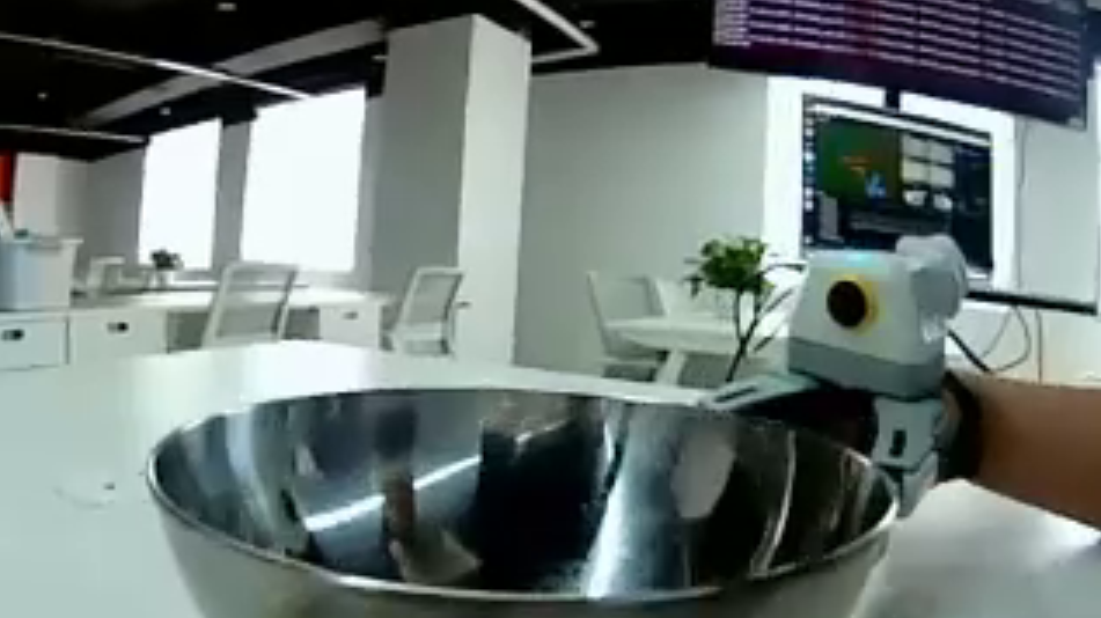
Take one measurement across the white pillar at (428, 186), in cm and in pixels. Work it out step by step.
Physical span ≈ 104.0 cm
Edge pixels: (361, 183), (517, 192)
Span in pixels = sqrt((517 - 361)^2 + (192 - 183)^2) = 156 px
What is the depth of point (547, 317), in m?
5.250
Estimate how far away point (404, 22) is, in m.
4.579
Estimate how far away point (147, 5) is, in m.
3.775
